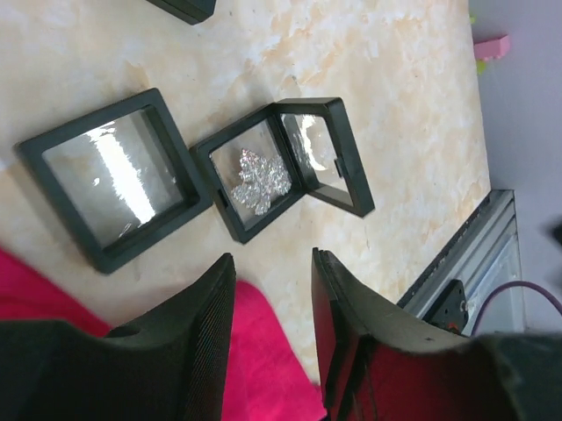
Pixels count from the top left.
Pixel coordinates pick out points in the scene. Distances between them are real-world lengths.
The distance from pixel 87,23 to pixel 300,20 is 15.1 centimetres.
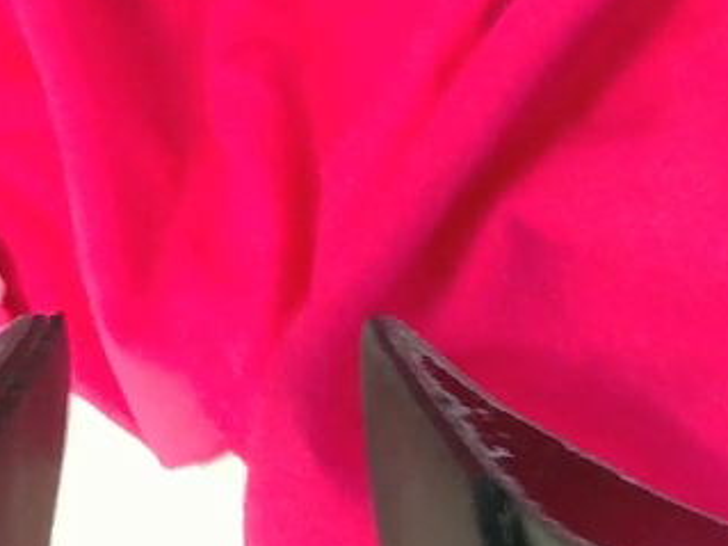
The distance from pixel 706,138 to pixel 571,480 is 10.5 centimetres.
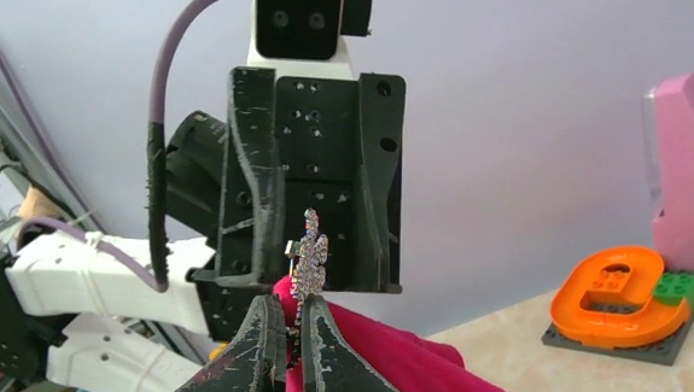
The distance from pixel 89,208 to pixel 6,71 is 20.9 centimetres.
